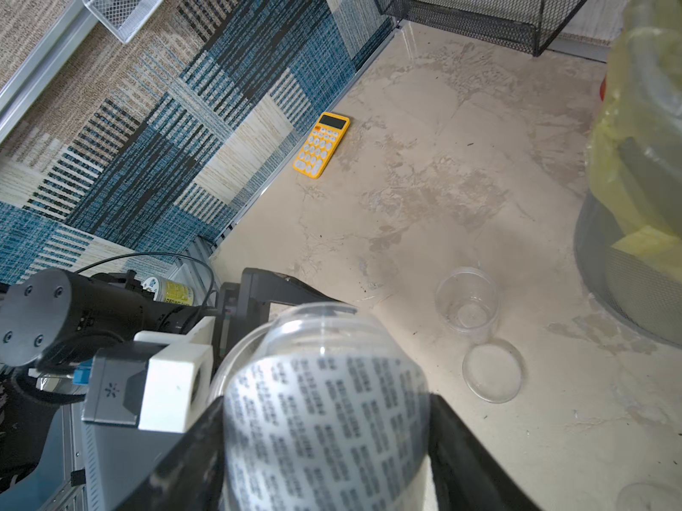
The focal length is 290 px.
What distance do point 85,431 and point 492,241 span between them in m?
0.982

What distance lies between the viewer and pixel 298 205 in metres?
0.618

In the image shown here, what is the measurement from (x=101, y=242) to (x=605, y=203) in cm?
81.7

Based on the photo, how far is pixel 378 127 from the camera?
59.0 centimetres

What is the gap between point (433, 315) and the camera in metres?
0.429

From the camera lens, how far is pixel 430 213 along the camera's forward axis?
48.1 cm

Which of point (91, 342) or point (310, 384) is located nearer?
point (310, 384)

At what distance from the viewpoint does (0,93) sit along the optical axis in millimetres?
392

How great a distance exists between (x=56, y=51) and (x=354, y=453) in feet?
2.031

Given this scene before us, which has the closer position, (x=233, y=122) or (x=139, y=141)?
(x=139, y=141)

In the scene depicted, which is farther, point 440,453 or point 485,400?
point 485,400

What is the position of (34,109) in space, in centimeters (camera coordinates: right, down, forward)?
(-48.9, -21.8, 43.1)

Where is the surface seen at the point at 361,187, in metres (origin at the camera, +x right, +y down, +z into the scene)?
(0.038, -0.123, 0.560)

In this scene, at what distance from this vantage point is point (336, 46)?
670mm

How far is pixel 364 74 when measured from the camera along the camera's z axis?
660 millimetres

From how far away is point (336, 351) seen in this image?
0.083 m

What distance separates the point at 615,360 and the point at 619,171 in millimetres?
242
